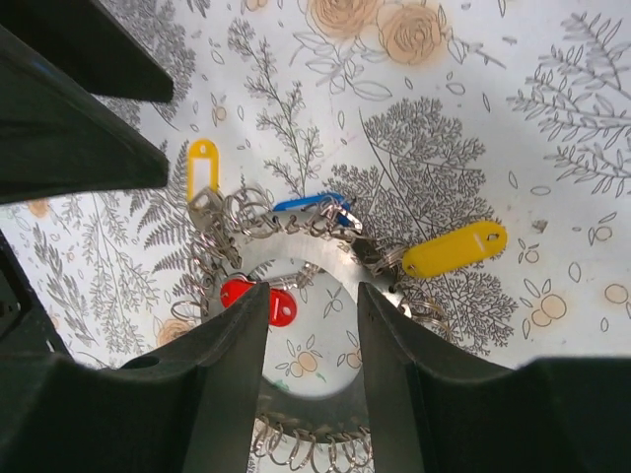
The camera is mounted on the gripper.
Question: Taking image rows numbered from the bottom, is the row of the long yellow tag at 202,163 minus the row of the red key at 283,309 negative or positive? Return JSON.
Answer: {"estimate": "positive"}

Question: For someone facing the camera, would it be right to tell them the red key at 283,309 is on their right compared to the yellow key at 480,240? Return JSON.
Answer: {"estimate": "yes"}

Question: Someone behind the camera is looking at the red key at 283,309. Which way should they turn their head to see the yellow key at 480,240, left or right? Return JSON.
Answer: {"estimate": "right"}

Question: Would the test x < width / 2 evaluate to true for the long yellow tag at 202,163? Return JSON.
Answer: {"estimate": "yes"}

